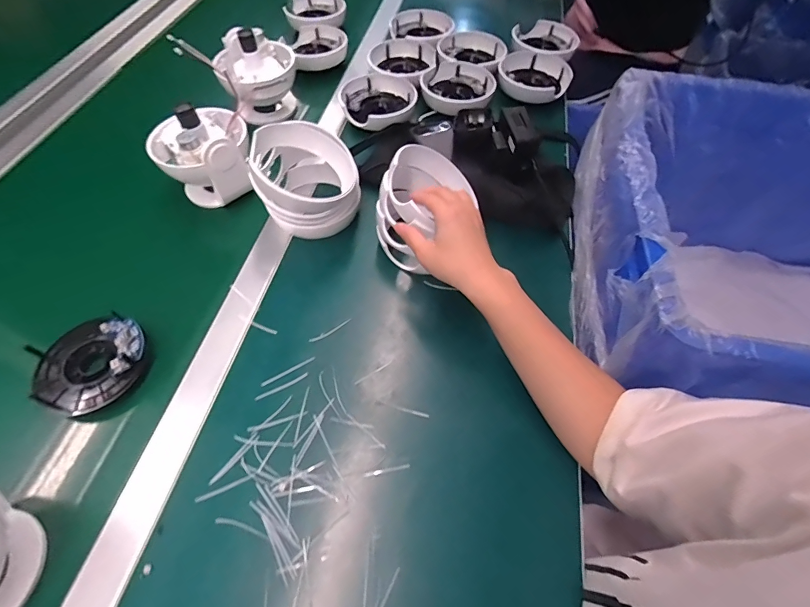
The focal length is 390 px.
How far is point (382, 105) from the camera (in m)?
0.594
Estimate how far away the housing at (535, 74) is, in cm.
65.2
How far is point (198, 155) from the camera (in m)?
0.452
